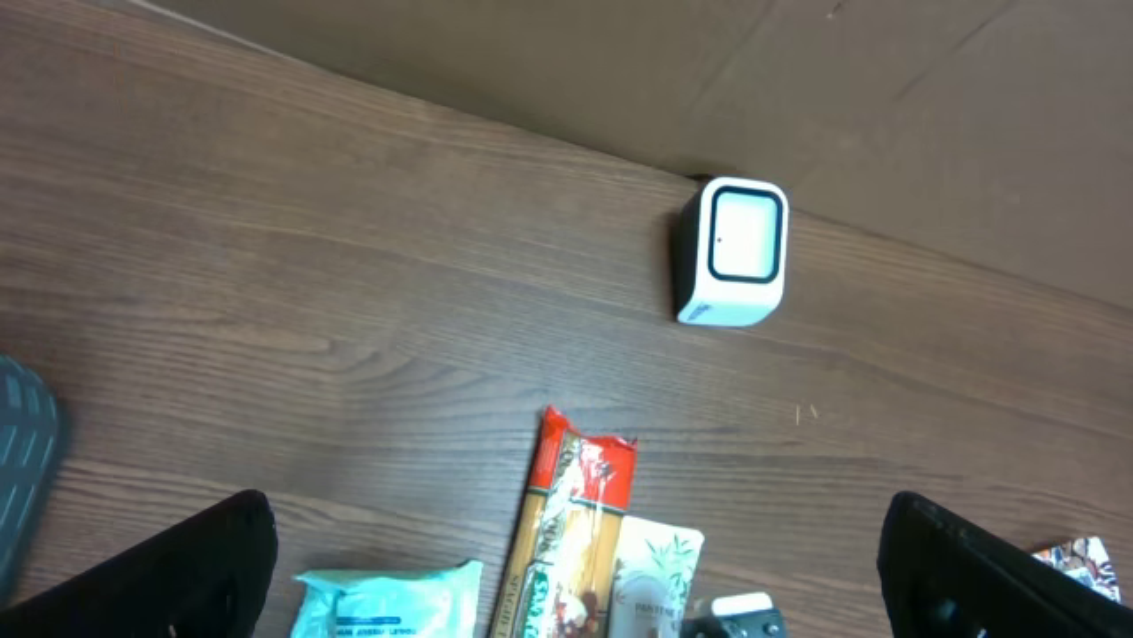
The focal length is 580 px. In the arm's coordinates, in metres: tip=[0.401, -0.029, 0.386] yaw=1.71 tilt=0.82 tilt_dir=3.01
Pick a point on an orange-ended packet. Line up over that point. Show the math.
Orange-ended packet: at (553, 603)
Going straight down, the gripper lands at: (429, 513)
Offset right in the picture ≈ 0.093 m
Offset up in the picture ≈ -0.063 m
Picture right, in the arm's axes = (cos(yaw), sin(yaw)) = (cos(1.71), sin(1.71)) = (-0.139, 0.990)
Picture up, in the arm's axes = (-sin(yaw), cos(yaw)) = (-0.990, -0.139)
Move = offset right · picture right + offset up · picture up = 0.093 · (-0.139, 0.990) + (-0.063) · (-0.990, -0.139) = (0.049, 0.101) m
Target = tip + move = (0.401, -0.029) + (0.049, 0.101) = (0.450, 0.072) m
Distance to move = √(0.049² + 0.101²) = 0.112 m
Lined up to begin with (within 0.02 m)? 0.112 ≥ 0.02, so no
